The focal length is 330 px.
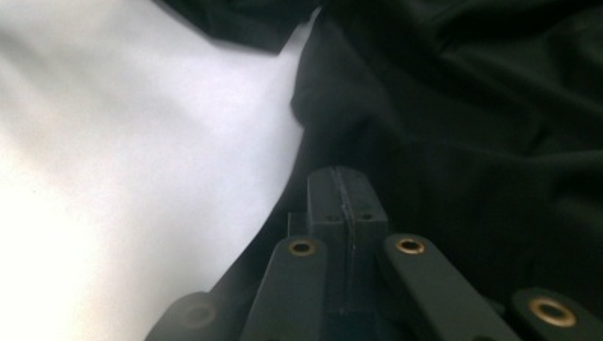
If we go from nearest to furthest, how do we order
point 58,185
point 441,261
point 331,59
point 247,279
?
point 441,261 → point 247,279 → point 58,185 → point 331,59

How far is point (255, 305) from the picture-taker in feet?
0.177

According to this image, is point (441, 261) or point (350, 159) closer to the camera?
point (441, 261)

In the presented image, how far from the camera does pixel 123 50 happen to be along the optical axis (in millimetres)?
191

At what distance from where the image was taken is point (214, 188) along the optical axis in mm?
146

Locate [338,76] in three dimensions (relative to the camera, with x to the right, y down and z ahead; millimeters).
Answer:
(19, -49, 173)

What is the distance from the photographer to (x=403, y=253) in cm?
6.8

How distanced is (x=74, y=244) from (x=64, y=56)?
0.389 ft

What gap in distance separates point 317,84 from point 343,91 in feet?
0.045

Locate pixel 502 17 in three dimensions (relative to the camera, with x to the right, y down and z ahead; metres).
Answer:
(0.109, -0.083, 0.177)

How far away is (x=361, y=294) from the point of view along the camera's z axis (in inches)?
3.21

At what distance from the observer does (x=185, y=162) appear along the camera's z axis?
15.3 centimetres

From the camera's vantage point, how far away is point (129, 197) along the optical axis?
0.145 meters

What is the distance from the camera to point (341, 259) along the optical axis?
0.081 metres

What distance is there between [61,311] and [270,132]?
109 millimetres

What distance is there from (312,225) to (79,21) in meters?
0.215

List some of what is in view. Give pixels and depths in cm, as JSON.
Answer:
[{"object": "dark cloth", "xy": [476, 106], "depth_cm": 16.3}]

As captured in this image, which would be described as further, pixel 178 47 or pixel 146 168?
pixel 178 47
